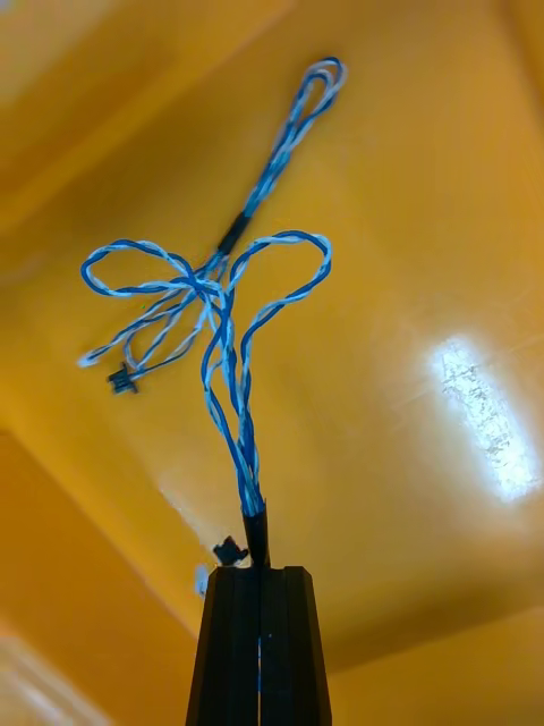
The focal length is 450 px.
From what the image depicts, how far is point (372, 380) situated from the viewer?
19.7 cm

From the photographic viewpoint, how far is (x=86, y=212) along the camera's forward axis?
181 mm

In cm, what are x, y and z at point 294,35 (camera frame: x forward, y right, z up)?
(15.3, 1.1, 11.3)

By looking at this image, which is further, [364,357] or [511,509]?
[511,509]

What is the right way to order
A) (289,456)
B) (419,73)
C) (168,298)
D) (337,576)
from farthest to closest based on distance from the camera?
(337,576) → (289,456) → (168,298) → (419,73)

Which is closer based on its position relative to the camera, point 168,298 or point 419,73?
point 419,73

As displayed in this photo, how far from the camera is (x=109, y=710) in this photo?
7.98 inches

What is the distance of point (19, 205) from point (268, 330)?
0.375ft

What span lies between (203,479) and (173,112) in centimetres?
16.2

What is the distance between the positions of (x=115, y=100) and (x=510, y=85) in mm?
142

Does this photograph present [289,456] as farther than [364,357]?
Yes

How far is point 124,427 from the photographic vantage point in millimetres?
216

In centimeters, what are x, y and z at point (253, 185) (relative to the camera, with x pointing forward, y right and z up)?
(17.2, -0.3, 6.8)

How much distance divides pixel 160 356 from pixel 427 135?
138 mm

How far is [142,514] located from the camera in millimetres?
236

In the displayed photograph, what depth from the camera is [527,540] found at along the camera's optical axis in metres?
0.22

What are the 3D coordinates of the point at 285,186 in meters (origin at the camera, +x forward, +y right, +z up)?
(0.171, 0.009, 0.068)

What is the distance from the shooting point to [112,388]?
0.686ft

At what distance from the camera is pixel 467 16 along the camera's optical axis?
148 mm

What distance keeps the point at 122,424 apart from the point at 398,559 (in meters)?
0.16

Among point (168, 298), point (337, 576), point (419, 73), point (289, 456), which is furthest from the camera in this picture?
point (337, 576)

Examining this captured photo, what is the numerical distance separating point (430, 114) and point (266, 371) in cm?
11.7

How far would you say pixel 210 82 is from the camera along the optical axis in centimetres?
16.0
